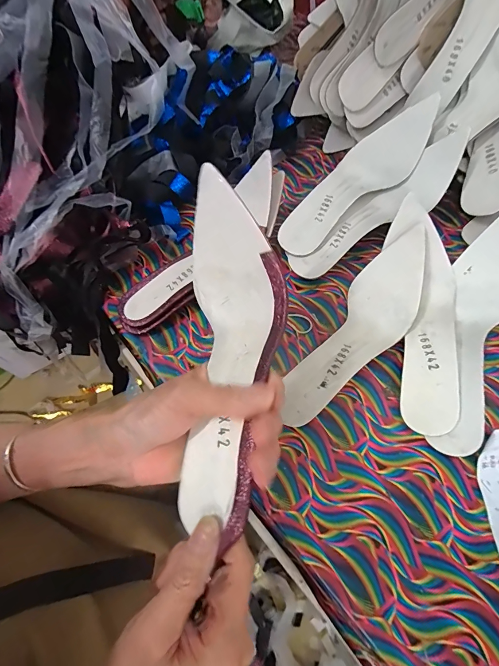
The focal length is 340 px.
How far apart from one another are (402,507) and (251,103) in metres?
0.529

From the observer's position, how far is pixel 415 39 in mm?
453

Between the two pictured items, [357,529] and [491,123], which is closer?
[357,529]

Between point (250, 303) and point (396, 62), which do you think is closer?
point (250, 303)

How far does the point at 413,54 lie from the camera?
0.465 metres

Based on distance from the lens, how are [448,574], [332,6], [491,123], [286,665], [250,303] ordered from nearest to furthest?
[250,303]
[448,574]
[491,123]
[332,6]
[286,665]

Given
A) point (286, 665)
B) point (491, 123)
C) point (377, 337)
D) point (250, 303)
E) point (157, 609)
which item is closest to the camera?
point (157, 609)

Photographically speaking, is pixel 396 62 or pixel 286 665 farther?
pixel 286 665

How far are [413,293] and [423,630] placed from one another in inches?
12.13

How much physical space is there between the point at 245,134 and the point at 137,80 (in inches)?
6.13

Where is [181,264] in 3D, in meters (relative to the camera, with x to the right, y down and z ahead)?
(-0.081, -0.082, 0.410)

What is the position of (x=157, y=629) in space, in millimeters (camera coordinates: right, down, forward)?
(-50, 161, 186)

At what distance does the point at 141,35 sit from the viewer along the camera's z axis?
435 millimetres

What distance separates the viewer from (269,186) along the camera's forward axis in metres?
0.409

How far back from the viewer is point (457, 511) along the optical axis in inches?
12.46

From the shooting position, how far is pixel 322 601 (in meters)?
0.341

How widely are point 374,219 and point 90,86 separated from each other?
1.175 feet

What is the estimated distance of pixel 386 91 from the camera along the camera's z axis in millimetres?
493

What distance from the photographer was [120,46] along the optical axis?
0.366m

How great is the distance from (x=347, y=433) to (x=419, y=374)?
98mm

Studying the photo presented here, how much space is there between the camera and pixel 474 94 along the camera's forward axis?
453 mm

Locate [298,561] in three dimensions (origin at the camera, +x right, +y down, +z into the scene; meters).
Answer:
(0.051, 0.236, 0.354)

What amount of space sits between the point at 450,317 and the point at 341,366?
141mm
